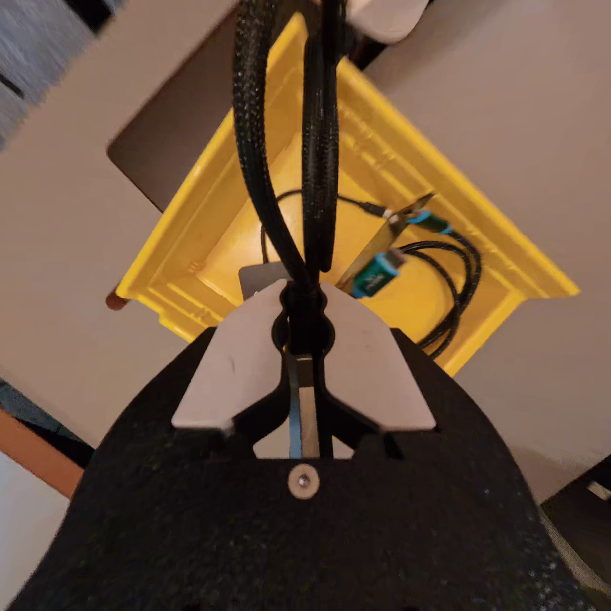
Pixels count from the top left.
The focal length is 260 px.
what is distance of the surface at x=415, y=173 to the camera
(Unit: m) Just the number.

0.199

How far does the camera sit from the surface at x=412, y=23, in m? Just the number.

0.241

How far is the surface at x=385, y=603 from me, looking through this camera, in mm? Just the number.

36

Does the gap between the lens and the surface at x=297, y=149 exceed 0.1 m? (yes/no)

yes

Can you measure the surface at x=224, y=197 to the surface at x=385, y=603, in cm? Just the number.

24.4

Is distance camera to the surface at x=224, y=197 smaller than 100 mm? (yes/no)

no

